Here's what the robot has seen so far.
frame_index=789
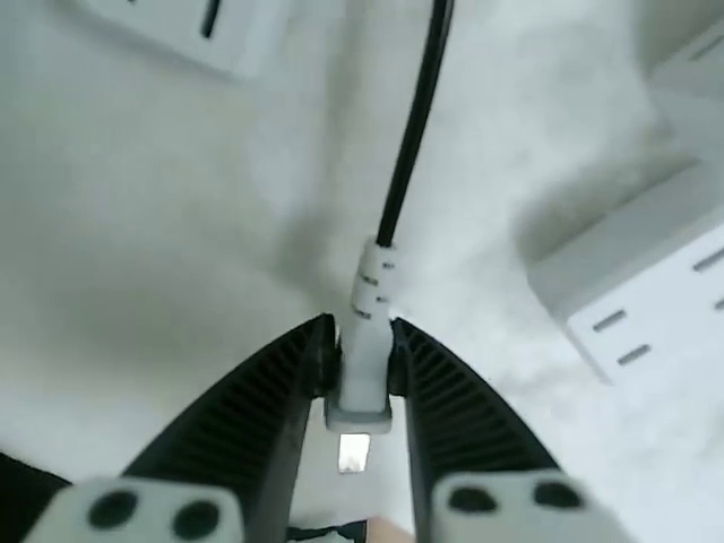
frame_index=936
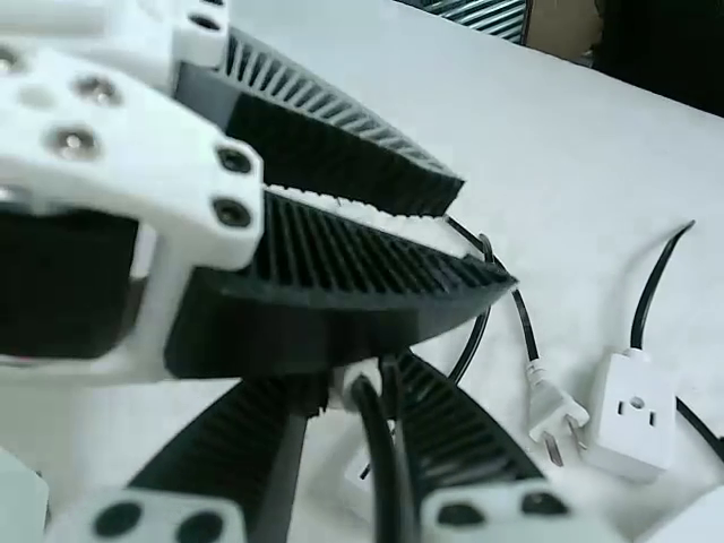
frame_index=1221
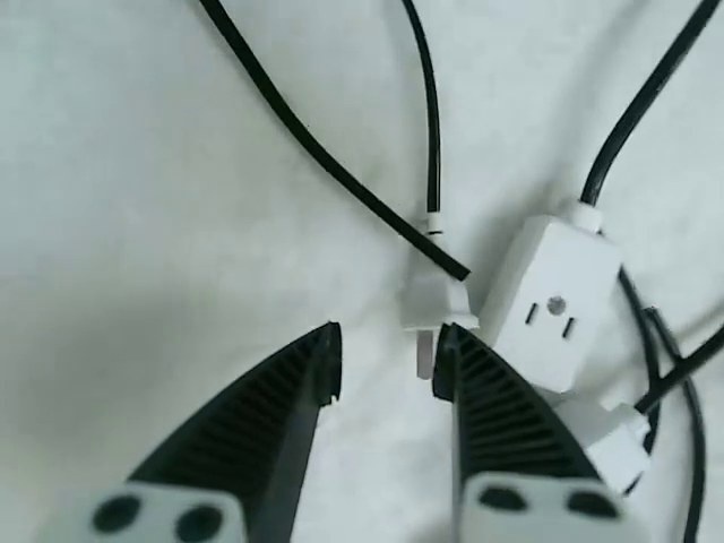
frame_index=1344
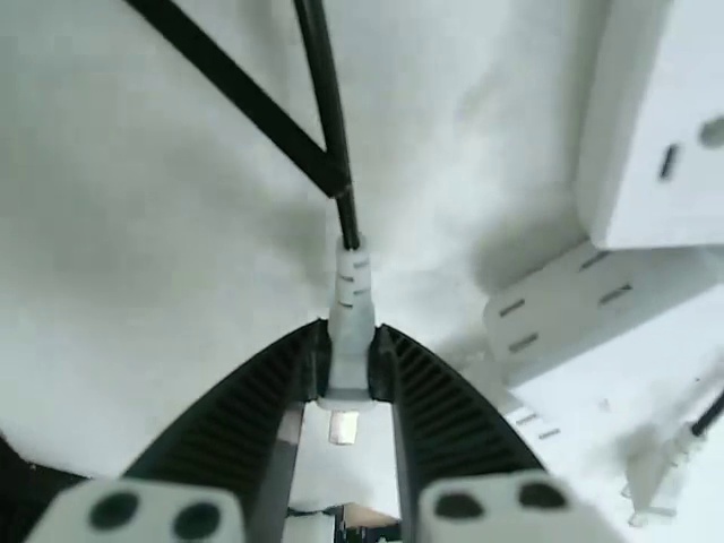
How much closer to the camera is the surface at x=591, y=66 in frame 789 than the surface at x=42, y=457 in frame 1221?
0.075 meters.
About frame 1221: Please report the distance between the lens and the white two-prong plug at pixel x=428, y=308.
0.165 meters.
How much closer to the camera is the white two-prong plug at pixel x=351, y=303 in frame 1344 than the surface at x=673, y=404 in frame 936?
0.104 meters.
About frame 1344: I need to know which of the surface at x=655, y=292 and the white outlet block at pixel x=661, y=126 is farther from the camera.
The surface at x=655, y=292.
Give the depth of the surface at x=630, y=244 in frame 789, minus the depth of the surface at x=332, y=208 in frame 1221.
-0.066 meters.
